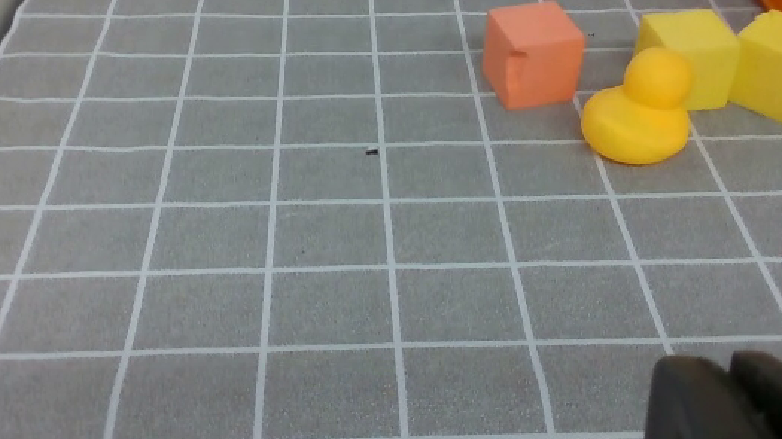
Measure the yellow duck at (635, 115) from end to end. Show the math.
True size ≈ 5.1 cm
Edges: (633, 164), (639, 53)
Apparent size = sqrt((639 - 633)^2 + (164 - 53)^2) = 111 px
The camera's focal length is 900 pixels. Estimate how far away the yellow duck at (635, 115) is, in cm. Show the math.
Depth = focal length * true size / apparent size = 900 * 5.1 / 111 = 41.4 cm
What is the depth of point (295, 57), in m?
0.48
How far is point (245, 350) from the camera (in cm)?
33.5
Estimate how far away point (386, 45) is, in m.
0.49
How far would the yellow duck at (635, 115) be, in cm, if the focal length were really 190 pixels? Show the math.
Depth = focal length * true size / apparent size = 190 * 5.1 / 111 = 8.7 cm
